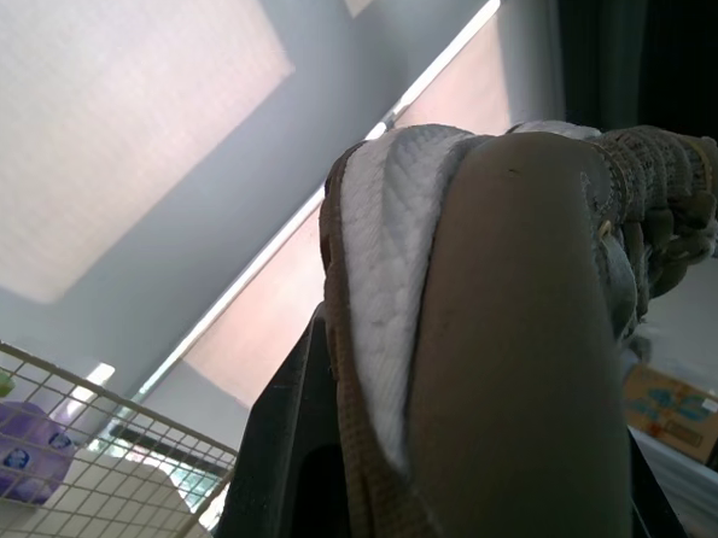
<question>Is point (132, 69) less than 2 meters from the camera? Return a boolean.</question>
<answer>True</answer>
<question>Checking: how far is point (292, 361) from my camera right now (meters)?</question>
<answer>About 0.072 meters.</answer>
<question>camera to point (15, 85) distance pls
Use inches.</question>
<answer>About 28.0 inches.</answer>
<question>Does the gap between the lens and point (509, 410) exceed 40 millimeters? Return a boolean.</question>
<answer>True</answer>
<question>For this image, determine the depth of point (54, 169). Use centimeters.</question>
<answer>About 79.1 centimeters.</answer>
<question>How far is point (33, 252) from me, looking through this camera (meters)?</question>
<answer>About 0.816 meters.</answer>
